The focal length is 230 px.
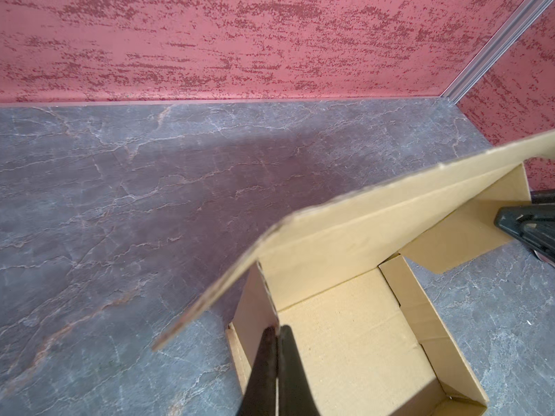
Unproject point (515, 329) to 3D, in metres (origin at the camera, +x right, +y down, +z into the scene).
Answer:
(0.317, 0.151, 0.313)

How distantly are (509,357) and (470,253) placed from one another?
0.674ft

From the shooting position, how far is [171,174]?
29.3 centimetres

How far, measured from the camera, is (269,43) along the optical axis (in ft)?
1.182

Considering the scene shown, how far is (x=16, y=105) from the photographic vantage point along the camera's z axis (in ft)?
0.936

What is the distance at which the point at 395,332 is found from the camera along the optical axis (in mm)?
262

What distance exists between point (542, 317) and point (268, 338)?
1.528 ft

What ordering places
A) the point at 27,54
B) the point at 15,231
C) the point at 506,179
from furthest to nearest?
the point at 27,54
the point at 15,231
the point at 506,179

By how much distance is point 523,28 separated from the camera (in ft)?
1.661

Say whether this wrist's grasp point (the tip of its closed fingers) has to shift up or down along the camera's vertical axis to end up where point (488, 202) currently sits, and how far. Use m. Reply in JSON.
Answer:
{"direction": "up", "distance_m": 0.054}

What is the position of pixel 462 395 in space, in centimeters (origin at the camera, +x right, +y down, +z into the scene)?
(18.6, 17.6, 23.7)

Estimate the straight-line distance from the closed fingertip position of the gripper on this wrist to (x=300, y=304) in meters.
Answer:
0.160

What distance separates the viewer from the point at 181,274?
24.1cm

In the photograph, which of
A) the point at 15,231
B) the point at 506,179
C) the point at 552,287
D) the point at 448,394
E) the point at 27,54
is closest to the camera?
the point at 506,179

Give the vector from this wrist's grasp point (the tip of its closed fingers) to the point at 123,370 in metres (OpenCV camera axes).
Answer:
(-0.126, 0.075, 0.099)

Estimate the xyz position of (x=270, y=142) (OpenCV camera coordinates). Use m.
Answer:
(-0.011, -0.096, 0.365)

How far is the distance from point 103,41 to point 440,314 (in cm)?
52.4

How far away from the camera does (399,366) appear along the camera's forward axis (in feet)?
0.816

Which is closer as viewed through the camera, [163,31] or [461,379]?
[461,379]

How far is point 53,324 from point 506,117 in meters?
0.873

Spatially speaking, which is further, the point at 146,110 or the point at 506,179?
the point at 146,110

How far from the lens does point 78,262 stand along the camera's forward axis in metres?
0.222

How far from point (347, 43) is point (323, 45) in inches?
1.86

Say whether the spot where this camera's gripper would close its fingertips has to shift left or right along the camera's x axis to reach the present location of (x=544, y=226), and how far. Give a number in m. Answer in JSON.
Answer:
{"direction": "right", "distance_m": 0.174}

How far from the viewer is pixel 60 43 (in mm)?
274

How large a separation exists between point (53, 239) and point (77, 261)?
0.033m
